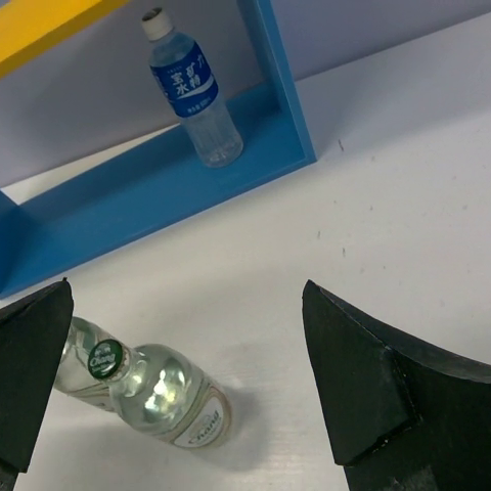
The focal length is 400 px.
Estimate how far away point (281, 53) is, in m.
0.40
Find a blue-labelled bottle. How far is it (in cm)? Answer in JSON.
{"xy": [181, 69], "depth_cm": 44.6}
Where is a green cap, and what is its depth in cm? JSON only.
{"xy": [107, 353], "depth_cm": 26.0}
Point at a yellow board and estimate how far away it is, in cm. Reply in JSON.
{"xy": [24, 28], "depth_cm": 39.8}
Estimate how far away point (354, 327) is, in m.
0.10
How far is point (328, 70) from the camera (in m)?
0.61
